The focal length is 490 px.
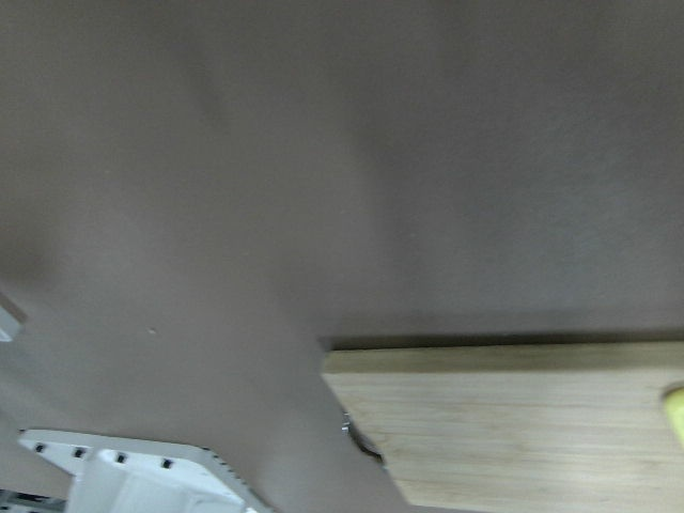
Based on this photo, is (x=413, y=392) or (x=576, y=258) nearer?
(x=576, y=258)

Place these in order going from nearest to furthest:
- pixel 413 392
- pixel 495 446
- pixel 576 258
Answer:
pixel 576 258, pixel 413 392, pixel 495 446

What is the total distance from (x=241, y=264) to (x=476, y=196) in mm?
133

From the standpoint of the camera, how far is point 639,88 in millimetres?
160

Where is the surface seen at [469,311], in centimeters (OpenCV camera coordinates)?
(6.7, 3.0, 26.2)

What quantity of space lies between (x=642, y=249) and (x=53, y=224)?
297mm

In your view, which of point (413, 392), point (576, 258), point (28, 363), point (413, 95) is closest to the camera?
point (413, 95)

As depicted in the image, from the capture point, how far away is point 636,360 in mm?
246

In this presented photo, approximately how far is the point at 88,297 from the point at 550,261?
28.6cm

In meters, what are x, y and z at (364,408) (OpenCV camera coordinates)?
(0.015, 0.104, 0.333)

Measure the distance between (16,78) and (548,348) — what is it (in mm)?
282

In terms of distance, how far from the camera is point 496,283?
0.795 feet

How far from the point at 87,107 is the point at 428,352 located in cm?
21.4

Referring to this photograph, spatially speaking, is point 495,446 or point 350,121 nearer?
point 350,121

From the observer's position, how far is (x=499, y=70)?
0.165 meters

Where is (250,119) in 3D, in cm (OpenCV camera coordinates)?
(-3.7, -5.5, 19.9)

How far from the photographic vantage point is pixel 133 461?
1.774 feet

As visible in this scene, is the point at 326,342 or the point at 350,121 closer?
the point at 350,121

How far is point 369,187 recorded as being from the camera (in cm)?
21.3

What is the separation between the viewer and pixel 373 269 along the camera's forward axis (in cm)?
25.3

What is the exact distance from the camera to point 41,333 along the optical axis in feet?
1.270

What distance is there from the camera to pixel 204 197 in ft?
0.780

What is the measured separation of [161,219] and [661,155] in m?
0.223
